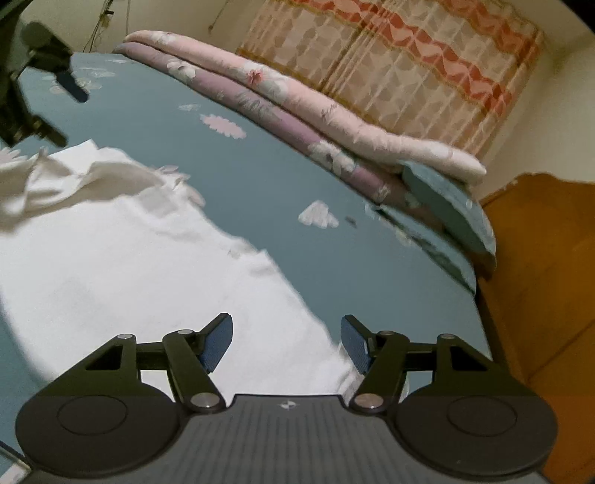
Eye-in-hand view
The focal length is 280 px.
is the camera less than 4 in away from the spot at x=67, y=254 no
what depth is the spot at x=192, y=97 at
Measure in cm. 78.5 cm
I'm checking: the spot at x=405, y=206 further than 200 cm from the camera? no
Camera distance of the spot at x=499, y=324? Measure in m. 0.543 m
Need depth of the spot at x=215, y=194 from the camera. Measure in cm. 41.3 cm
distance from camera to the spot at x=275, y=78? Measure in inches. 33.2 in
